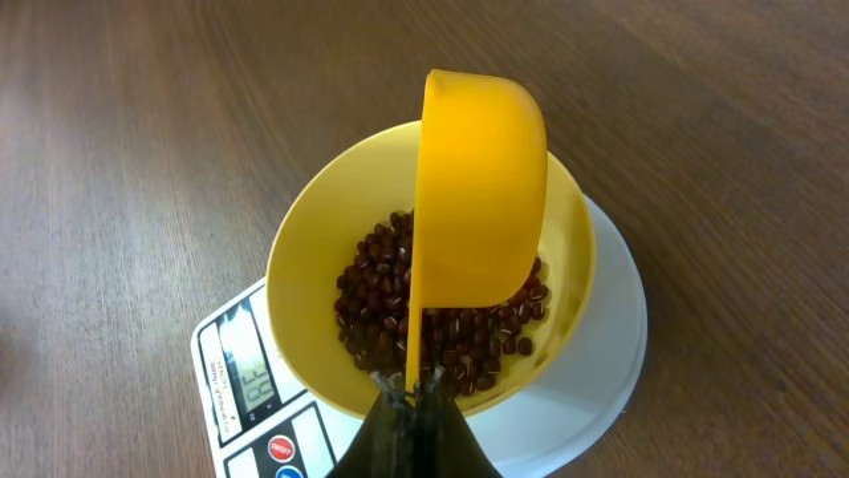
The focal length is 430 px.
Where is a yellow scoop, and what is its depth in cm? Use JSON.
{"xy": [482, 171], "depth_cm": 10.9}
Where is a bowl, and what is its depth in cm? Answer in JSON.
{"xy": [361, 187], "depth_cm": 19.5}
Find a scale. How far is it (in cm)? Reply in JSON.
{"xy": [281, 436], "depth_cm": 20.0}
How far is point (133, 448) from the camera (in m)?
0.238
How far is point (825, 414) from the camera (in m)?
0.171
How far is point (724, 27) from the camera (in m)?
0.273
